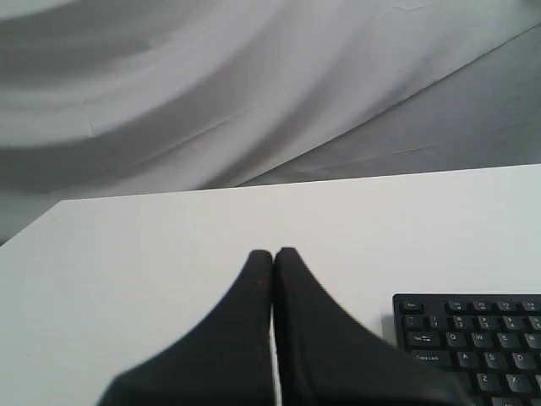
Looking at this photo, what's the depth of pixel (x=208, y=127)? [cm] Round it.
111 cm.
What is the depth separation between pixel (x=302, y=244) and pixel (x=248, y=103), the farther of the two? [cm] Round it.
58 cm.
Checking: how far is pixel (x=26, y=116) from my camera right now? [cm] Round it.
104 cm.
